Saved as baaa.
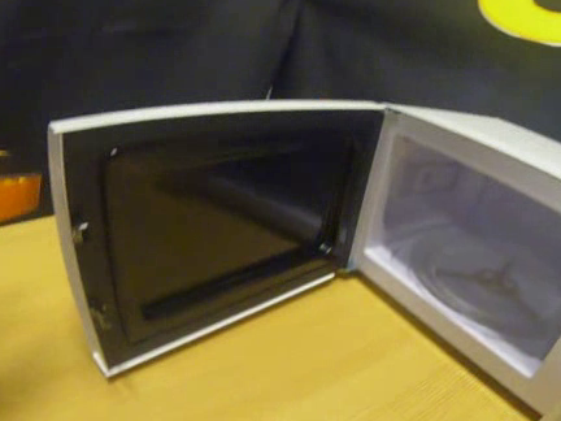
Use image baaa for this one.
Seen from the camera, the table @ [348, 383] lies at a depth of 0.353 metres.
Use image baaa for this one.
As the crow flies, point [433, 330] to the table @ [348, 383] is 0.142 metres.
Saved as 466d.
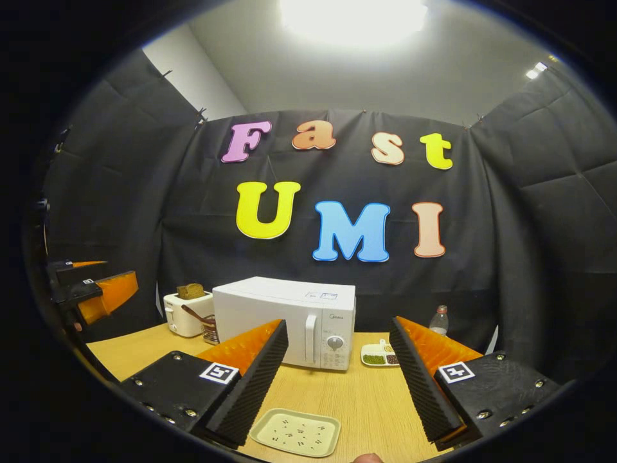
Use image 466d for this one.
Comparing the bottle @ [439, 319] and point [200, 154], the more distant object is point [200, 154].
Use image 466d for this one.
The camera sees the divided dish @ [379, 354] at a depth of 0.518 metres.
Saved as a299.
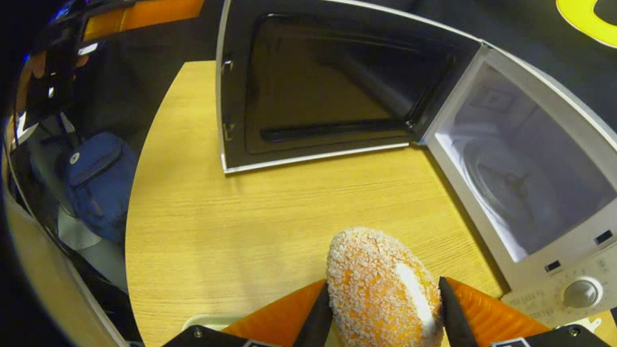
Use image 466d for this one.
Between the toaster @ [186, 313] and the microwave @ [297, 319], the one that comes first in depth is the microwave.
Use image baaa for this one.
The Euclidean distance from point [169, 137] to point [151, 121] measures 0.022 metres.
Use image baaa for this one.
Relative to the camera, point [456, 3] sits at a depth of 0.703 metres.
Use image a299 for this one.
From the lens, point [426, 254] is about 0.282 metres away.
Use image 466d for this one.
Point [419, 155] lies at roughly 0.908 metres from the camera.
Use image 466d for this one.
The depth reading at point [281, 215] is 0.951 metres.
